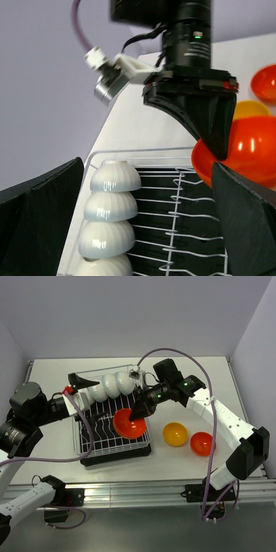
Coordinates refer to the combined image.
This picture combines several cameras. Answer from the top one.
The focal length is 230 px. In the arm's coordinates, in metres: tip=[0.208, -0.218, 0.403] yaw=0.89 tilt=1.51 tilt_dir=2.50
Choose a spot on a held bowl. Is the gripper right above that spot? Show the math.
Held bowl: pixel (254, 149)
Going straight down, the gripper lands at: (247, 253)
Offset right in the image ≈ 0.065 m
Offset up in the image ≈ 0.072 m
Image right, in the arm's axes = (cos(yaw), sin(yaw)) = (cos(0.89), sin(0.89)) = (0.629, 0.777)
Image up, in the arm's axes = (-sin(yaw), cos(yaw)) = (-0.777, 0.629)
Move = offset right × image right + offset up × image up = 0.065 × (0.629, 0.777) + 0.072 × (-0.777, 0.629) = (-0.015, 0.096) m
Target = tip + move = (0.208, -0.218) + (-0.015, 0.096) = (0.193, -0.122) m
Distance to move = √((-0.015)² + 0.096²) = 0.097 m
Lined up (within 0.02 m)? 0.097 ≥ 0.02, so no
